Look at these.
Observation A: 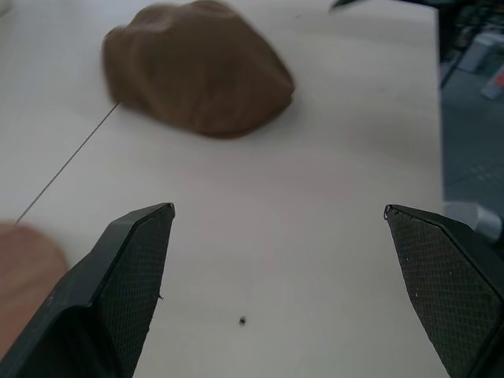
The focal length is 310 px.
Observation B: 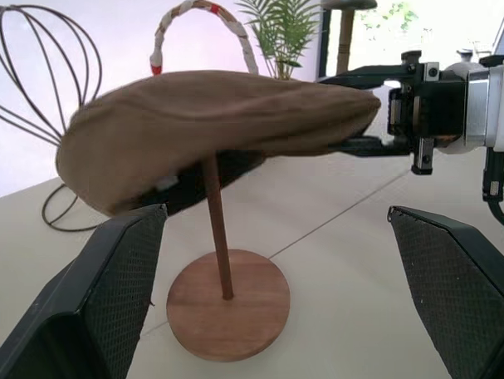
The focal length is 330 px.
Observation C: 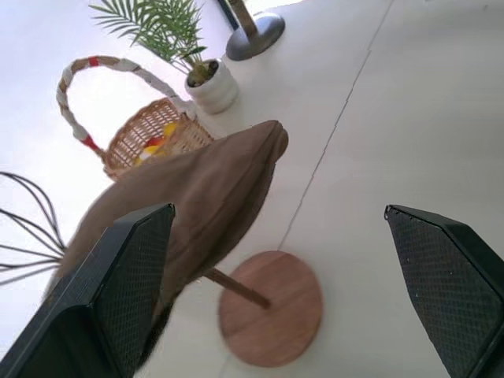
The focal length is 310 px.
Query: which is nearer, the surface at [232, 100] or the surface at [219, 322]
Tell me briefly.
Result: The surface at [219, 322] is the nearer one.
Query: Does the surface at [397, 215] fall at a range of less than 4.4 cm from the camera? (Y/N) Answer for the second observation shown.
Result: N
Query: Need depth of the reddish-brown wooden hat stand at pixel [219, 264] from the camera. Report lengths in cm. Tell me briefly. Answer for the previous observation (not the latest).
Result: It's roughly 33.2 cm from the lens.
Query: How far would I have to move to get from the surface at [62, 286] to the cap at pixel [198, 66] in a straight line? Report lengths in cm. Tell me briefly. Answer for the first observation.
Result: 33.0 cm or so.
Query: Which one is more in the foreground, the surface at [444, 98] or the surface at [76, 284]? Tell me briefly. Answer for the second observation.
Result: The surface at [76, 284], I think.
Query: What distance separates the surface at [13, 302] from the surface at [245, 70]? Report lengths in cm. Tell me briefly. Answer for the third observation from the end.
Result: About 31.1 cm.
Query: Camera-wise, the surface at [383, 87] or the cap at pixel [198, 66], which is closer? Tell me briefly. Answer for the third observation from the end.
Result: The nearer one is the cap at pixel [198, 66].
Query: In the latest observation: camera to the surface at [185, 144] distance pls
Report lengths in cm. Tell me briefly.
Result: Depth: 54.3 cm.
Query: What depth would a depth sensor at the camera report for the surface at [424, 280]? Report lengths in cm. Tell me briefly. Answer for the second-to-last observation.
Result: Maybe 8.6 cm.
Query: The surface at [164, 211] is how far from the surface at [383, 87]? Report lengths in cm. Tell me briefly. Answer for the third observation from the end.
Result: My estimate is 42.2 cm.
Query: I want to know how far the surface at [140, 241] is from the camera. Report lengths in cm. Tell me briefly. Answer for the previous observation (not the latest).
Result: 8.2 cm, roughly.
